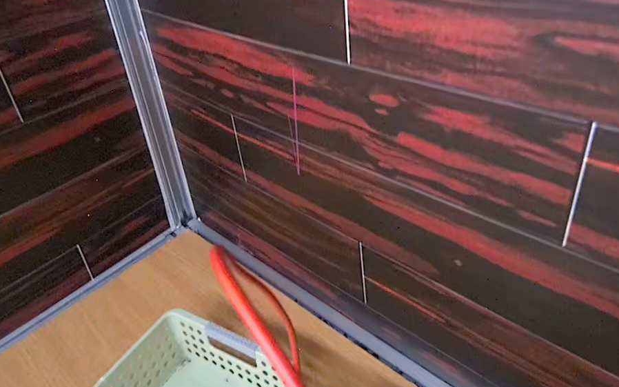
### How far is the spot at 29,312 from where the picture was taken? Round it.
Approximately 0.81 m.

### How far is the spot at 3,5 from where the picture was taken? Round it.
Approximately 0.64 m.

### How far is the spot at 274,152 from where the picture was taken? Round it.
Approximately 0.63 m.

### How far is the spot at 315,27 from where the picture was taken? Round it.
Approximately 0.47 m.

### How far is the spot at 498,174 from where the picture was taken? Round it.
Approximately 0.40 m.

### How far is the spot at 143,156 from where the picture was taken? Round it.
Approximately 0.87 m.

